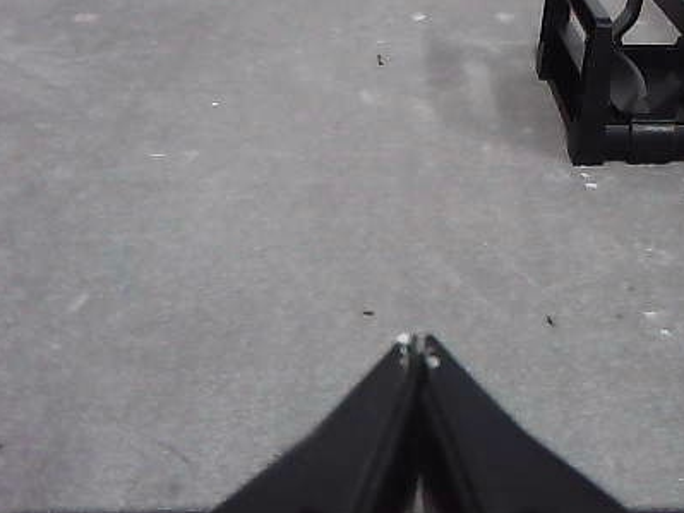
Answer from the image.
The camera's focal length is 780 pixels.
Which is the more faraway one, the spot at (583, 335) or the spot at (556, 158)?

the spot at (556, 158)

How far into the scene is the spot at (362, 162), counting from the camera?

16.0 inches

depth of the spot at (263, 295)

12.8 inches

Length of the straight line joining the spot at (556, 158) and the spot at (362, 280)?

5.6 inches

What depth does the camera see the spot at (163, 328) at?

12.3 inches

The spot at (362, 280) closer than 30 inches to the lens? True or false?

true

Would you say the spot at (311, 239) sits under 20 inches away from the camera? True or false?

true

